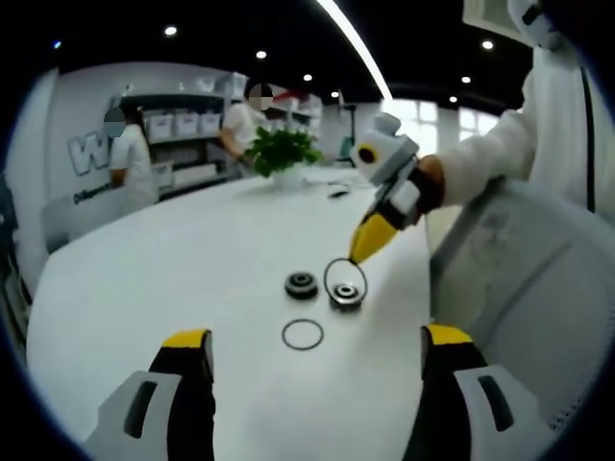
The spot at pixel (274, 250) lies at roughly 37.9 cm from the camera.
The spot at pixel (407, 374) lies at roughly 14.4 cm from the camera.
The spot at pixel (435, 283) lies at roughly 30.5 cm from the camera.
